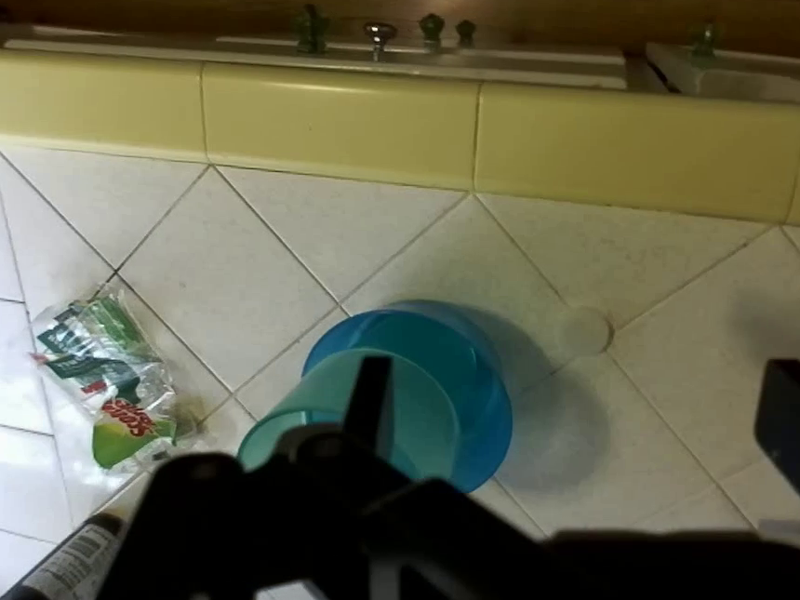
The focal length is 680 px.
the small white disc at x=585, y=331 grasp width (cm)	2.9
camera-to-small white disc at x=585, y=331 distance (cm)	37.7
